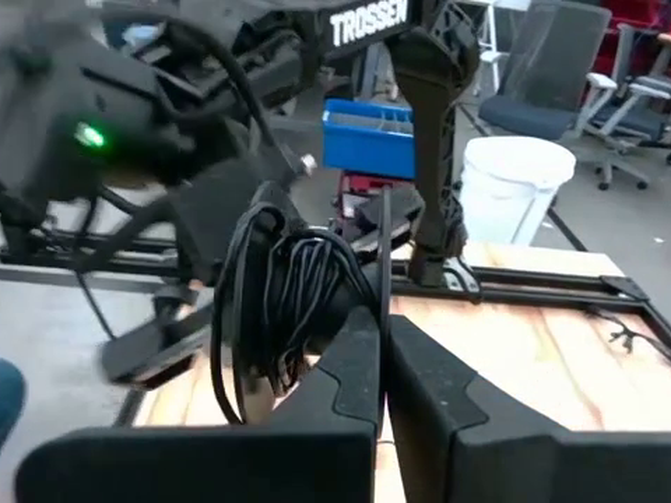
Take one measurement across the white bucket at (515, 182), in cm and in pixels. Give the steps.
True size: about 37.7 cm
Edge pixels: (461, 185), (555, 194)
Size in the image = sqrt((555 - 461)^2 + (194 - 185)^2) = 94 px
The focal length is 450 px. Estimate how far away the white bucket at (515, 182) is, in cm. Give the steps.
Depth = focal length * true size / size in the image = 450 * 37.7 / 94 = 180.5 cm
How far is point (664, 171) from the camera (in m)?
3.73
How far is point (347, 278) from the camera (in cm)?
12.5
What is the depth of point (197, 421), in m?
0.49
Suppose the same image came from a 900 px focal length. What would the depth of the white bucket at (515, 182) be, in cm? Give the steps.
Depth = focal length * true size / size in the image = 900 * 37.7 / 94 = 361.0 cm
